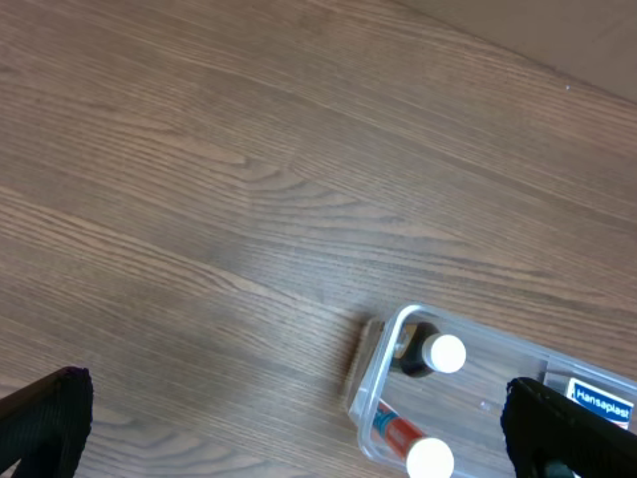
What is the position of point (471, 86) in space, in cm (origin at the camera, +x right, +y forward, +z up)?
(18.6, 53.4, 18.5)

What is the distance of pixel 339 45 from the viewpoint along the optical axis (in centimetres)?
50.8

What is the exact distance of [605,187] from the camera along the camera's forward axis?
548 mm

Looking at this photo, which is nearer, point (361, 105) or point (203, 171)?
point (203, 171)

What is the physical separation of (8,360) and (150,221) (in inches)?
7.25

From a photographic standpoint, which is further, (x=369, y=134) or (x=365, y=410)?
(x=369, y=134)

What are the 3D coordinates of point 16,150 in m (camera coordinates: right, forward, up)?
(-0.306, 0.418, 0.089)

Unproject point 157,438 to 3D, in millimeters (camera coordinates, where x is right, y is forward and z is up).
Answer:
(-155, 402, -191)

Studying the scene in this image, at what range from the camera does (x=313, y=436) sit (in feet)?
1.42

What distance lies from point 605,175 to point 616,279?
129 millimetres

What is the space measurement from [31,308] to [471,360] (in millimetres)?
455

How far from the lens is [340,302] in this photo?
0.46m

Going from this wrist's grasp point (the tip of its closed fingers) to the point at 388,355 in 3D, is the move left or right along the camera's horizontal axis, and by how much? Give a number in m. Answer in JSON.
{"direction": "right", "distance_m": 0.063}

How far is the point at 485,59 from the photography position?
544 mm

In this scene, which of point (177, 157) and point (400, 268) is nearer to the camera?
point (177, 157)

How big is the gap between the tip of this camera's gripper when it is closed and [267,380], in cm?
35.6

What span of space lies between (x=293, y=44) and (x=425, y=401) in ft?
1.39

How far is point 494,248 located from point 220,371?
332mm

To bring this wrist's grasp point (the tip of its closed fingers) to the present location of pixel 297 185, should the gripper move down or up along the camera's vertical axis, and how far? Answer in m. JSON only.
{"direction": "up", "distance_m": 0.092}

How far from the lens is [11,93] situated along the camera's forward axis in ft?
1.40

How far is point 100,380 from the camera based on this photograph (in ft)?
1.31

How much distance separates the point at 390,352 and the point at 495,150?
30.1 centimetres

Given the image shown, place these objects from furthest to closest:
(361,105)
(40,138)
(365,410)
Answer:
1. (361,105)
2. (40,138)
3. (365,410)

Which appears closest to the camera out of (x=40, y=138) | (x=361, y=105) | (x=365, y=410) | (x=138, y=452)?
(x=365, y=410)

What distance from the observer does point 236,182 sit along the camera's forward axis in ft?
1.50

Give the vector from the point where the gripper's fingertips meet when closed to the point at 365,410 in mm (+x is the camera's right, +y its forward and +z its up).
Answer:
(44, 257, -106)

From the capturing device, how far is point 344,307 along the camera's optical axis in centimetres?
45.9
